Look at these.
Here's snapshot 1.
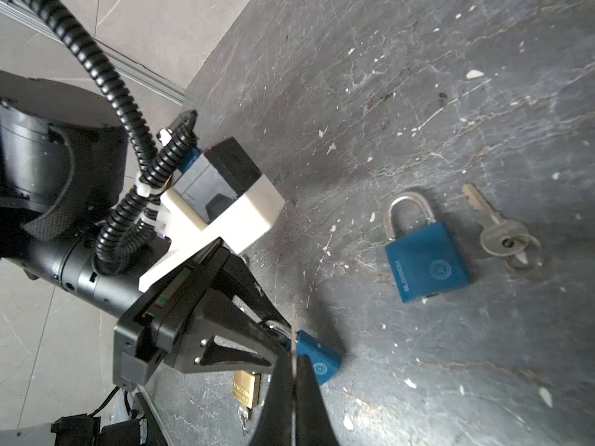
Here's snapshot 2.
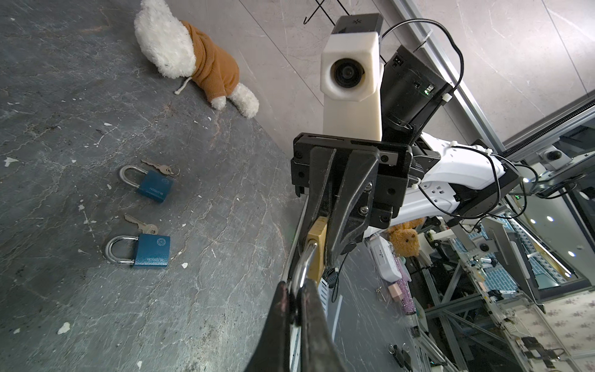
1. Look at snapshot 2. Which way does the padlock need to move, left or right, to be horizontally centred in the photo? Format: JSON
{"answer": "right"}
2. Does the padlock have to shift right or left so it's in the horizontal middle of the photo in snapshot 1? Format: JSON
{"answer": "left"}
